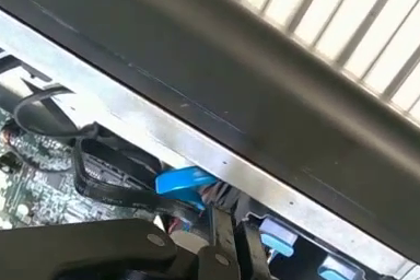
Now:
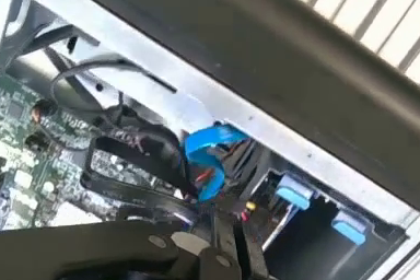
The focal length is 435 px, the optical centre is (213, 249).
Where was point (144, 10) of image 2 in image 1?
[99, 44]
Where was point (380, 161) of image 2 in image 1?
[370, 209]
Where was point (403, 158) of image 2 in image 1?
[395, 206]
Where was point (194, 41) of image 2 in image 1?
[157, 78]
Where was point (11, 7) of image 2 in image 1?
out of view
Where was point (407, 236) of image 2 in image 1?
out of view
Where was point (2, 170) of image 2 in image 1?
out of view
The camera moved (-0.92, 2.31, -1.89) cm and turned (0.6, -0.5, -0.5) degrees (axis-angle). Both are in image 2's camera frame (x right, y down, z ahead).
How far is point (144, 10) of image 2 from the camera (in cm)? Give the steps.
Match in image 1: (99, 44)
Lens distortion: small
Without the rotation = (99, 44) rotated by (-0.6, 0.5, 0.5) degrees = (105, 49)
Shift in x = 105 - 144 = -39 px
Pixels from centre = 105 - 213 = -108 px
Depth = (focal length × move right - pixels from centre × move ahead) / shift = (435 × (-0.92) - (-108) × (-1.89)) / (-39) = (-400.2 - 204.12) / (-39) = -604.32 / (-39) = 15.5 cm
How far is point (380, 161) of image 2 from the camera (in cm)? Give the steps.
Match in image 1: (370, 209)
Lens distortion: small
Without the rotation = (370, 209) rotated by (-0.6, 0.5, 0.5) degrees = (374, 215)
Shift in y = 215 - 161 = 54 px
Pixels from centre = 215 - 249 = -34 px
Depth = (focal length × move down - pixels from centre × move ahead) / shift = (435 × 2.31 - (-34) × (-1.89)) / 54 = (1004.85 - 64.26) / 54 = 940.59 / 54 = 17.4 cm
